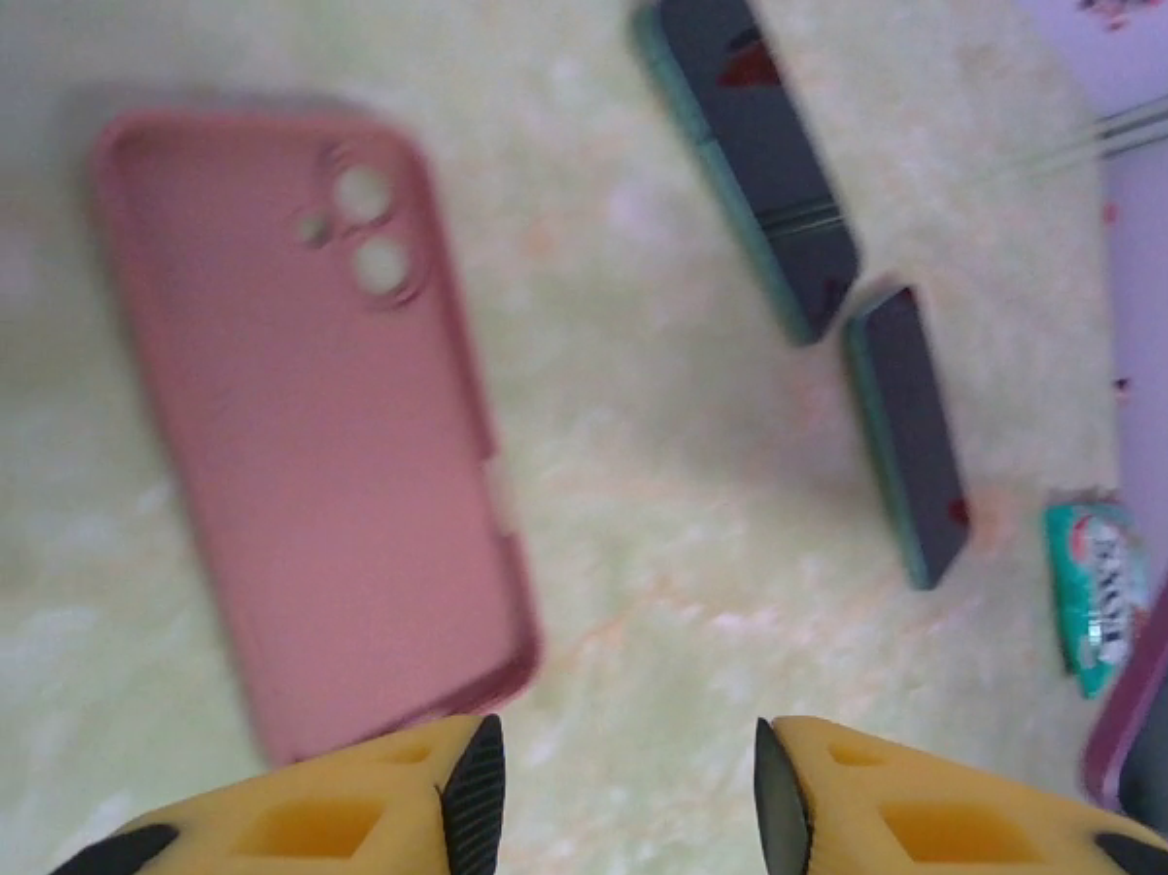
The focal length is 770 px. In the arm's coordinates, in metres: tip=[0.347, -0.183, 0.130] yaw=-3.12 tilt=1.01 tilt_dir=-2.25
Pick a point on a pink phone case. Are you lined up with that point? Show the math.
Pink phone case: pixel (321, 409)
Where the gripper would land, going straight down: (286, 660)
Gap right in the picture ≈ 0.002 m
Gap up in the picture ≈ 0.057 m
Picture right, in the arm's axes = (cos(yaw), sin(yaw)) = (cos(-3.12), sin(-3.12)) = (-1.000, -0.022)
Picture up, in the arm's axes = (-sin(yaw), cos(yaw)) = (0.022, -1.000)
Move = gap right · picture right + gap up · picture up = 0.002 · (-1.000, -0.022) + 0.057 · (0.022, -1.000) = (-0.001, -0.057) m
Goal = tip + move = (0.347, -0.183) + (-0.001, -0.057) = (0.346, -0.240) m
Length of the move = √((-0.001)² + (-0.057)²) = 0.057 m
Lined up (within 0.02 m)? 0.057 ≥ 0.02, so no
